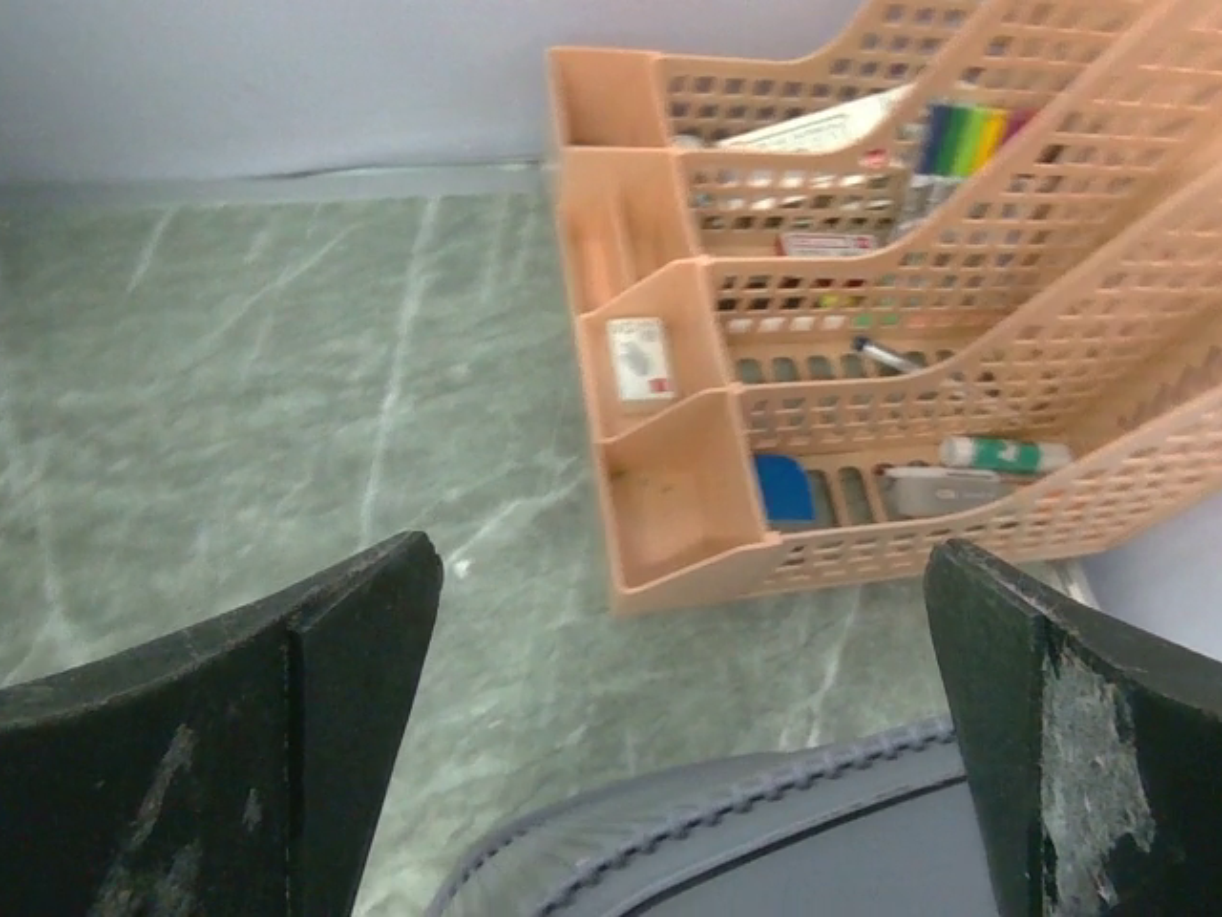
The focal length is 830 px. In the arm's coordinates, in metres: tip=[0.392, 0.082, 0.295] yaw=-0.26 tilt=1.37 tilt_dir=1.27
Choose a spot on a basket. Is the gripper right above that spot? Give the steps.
Basket: at (1205, 344)
Spot straight below the gripper: (579, 774)
Error right in the picture ≈ 0.299 m
Error up in the picture ≈ 0.203 m
Picture right, in the arm's axes = (cos(yaw), sin(yaw)) = (cos(-0.26), sin(-0.26)) = (0.966, -0.257)
Picture up, in the arm's axes = (-sin(yaw), cos(yaw)) = (0.257, 0.966)
Move = error right · picture right + error up · picture up = 0.299 · (0.966, -0.257) + 0.203 · (0.257, 0.966) = (0.341, 0.119) m
New position = tip + move = (0.392, 0.082) + (0.341, 0.119) = (0.733, 0.201) m
Distance to move = √(0.341² + 0.119²) = 0.361 m
Lined up (within 0.02 m)? 0.361 ≥ 0.02, so no
